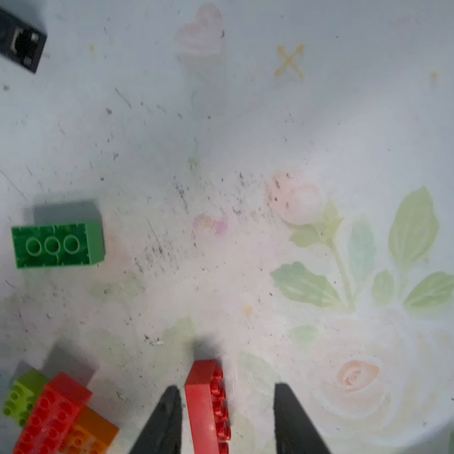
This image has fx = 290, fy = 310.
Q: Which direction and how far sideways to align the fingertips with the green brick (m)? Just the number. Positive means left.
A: 0.134
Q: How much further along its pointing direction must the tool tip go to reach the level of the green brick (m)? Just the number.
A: 0.139
